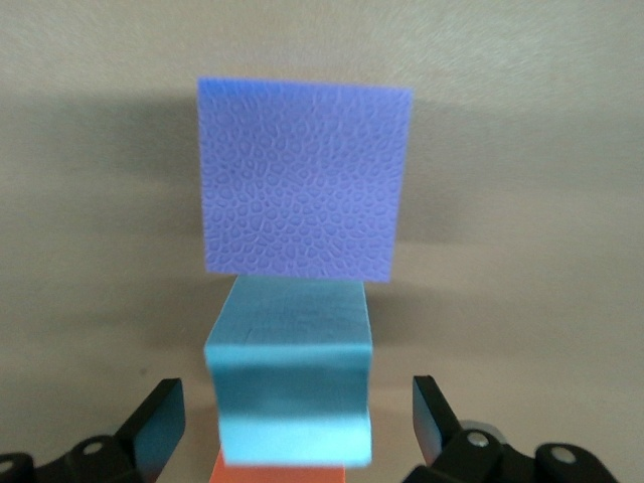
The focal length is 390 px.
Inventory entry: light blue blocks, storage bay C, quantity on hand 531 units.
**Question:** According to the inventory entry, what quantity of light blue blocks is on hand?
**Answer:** The quantity on hand is 531 units.

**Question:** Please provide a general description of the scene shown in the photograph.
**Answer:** A violet-blue textured piece, a light blue block and a partly visible orange item appear one above another in the middle of the view. Black gripper fingers extend into the frame at the lower left and lower right. The background is a plain beige surface marked by soft, broad shadows.

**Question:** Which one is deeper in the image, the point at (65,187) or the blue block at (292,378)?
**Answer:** the point at (65,187)

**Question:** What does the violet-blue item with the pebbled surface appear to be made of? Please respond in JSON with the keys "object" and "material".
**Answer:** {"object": "violet-blue item with pebbled surface", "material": "foam"}

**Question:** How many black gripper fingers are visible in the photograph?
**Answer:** There are two black gripper fingers visible.

